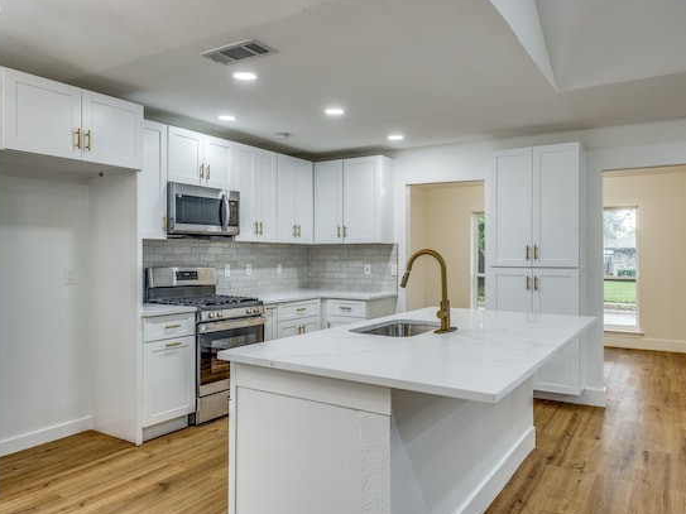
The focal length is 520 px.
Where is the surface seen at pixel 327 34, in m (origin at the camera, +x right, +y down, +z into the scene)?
(-0.07, -1.06, 2.47)

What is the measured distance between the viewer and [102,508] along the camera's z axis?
2.59 m

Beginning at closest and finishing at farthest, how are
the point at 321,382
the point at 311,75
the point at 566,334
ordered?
the point at 321,382, the point at 566,334, the point at 311,75

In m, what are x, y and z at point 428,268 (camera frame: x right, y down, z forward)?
(1.18, 0.16, 7.23)

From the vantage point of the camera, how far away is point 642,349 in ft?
23.2

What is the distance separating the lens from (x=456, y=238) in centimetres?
737

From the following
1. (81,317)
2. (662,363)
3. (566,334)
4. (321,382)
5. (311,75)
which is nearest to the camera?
(321,382)

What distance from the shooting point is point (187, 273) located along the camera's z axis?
4.28 meters

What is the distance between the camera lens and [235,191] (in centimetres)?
443

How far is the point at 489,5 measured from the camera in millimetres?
2213

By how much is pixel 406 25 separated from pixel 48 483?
3042 mm

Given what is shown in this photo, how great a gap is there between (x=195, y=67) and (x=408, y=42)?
120cm

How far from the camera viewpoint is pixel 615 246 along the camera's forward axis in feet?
24.2

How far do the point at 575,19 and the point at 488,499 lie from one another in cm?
266

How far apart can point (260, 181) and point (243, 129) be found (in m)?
0.54

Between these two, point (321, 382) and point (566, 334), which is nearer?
point (321, 382)

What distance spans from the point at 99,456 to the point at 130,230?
1453mm

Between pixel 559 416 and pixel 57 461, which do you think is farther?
pixel 559 416

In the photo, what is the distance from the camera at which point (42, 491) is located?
2757 mm

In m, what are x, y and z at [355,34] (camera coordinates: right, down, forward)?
(0.06, -1.06, 2.48)

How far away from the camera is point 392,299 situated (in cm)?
544

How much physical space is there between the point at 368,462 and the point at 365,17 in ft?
6.01

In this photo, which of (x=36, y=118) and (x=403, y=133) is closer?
(x=36, y=118)
